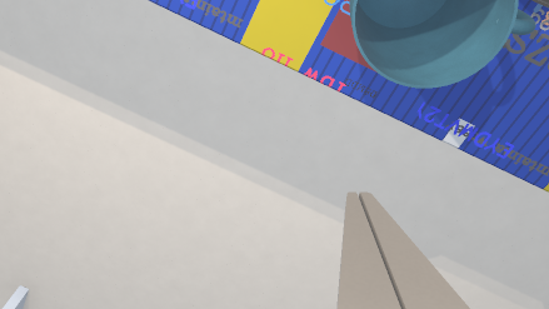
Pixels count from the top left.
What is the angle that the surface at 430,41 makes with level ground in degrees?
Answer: Approx. 85°.
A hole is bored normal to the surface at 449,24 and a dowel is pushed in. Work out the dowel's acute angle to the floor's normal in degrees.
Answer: Approx. 85°.
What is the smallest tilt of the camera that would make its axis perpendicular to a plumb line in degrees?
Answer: Approx. 62°.
